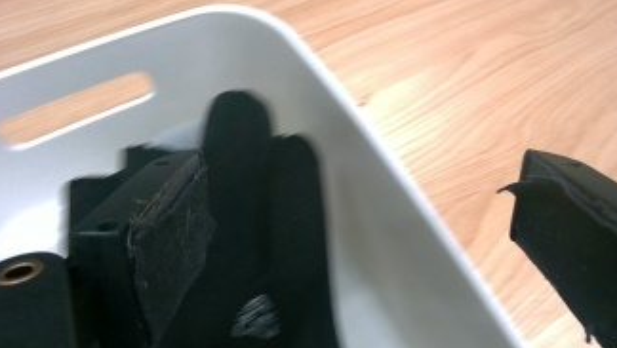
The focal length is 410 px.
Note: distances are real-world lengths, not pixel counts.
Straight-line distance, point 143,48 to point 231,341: 13.8 centimetres.
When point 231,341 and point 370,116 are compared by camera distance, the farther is point 370,116.
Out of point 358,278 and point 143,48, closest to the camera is point 143,48.
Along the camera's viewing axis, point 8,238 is 23.0 centimetres out.
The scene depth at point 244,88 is 22.9 centimetres.
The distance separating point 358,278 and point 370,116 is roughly 11.4 centimetres.
